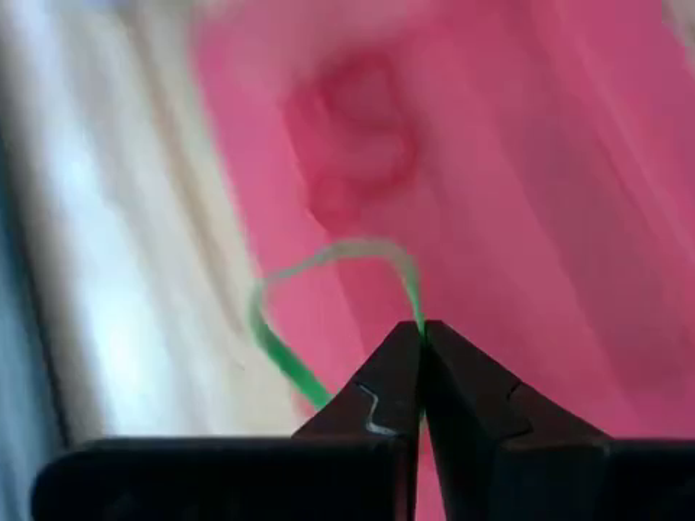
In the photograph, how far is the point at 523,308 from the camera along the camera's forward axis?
22.6cm

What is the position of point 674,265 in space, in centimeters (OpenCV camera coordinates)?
(15.1, 0.2, 20.4)

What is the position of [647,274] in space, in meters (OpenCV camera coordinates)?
(0.141, 0.006, 0.207)

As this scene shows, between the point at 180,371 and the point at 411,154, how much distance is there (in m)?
0.193

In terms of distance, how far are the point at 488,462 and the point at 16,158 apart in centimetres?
43.0

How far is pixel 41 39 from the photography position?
1.260 feet

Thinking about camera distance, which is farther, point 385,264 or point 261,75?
point 261,75

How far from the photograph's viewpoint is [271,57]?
29.9cm

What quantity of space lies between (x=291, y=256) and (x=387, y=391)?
21.3 cm

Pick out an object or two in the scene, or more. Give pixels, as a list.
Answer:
- green rubber band (300,311)

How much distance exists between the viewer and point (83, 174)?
1.148 ft

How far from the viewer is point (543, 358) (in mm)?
220

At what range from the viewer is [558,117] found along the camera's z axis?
0.231 m

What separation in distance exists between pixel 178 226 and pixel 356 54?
15.6 centimetres

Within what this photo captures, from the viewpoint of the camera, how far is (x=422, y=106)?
0.259 meters

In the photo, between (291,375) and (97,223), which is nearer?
(291,375)

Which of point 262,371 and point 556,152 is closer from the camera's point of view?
point 556,152

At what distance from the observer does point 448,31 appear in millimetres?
258
